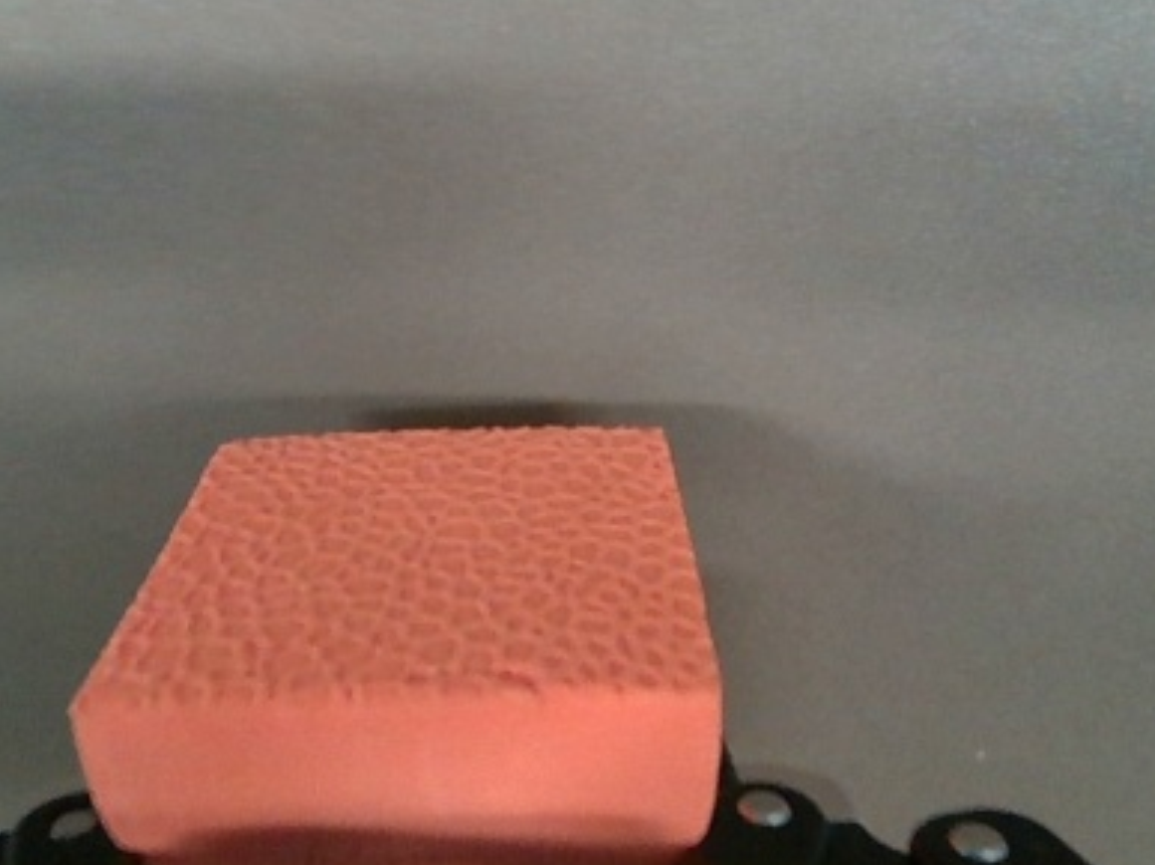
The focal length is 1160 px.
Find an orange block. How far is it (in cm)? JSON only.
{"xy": [389, 633], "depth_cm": 11.7}
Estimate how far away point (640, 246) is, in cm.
16.6
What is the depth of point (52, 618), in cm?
19.2
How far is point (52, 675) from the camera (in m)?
0.195
